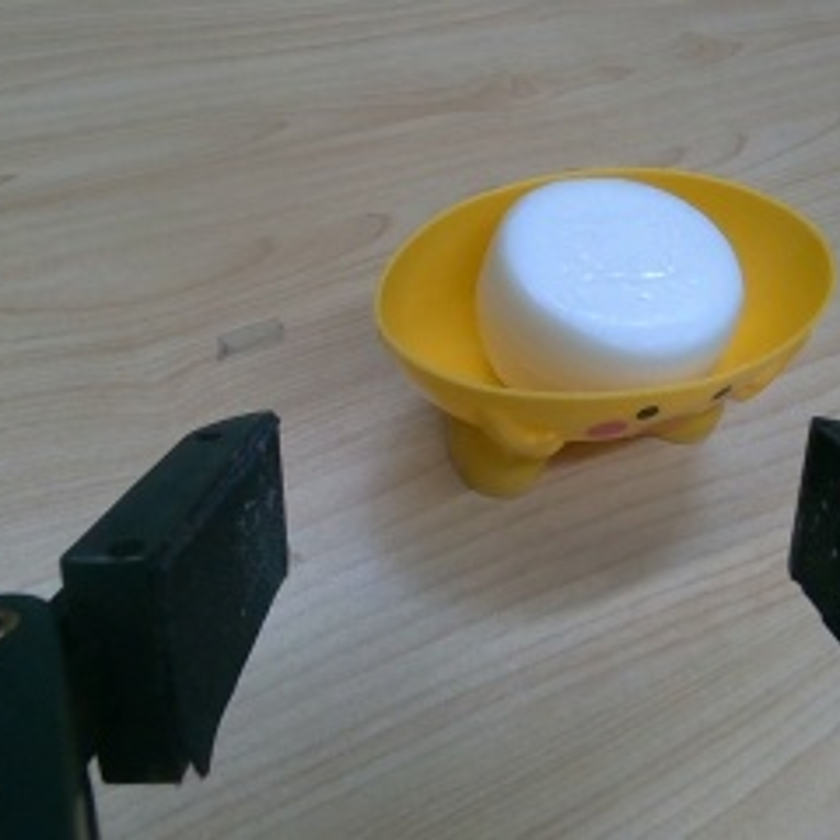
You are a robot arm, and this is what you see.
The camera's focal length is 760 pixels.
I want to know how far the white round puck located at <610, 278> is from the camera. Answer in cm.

Around 18.1 centimeters.

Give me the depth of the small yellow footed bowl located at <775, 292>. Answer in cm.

Around 21.3 centimeters.

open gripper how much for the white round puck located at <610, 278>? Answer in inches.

Around 2.6 inches.

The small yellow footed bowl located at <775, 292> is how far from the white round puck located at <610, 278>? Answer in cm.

Around 6.1 centimeters.

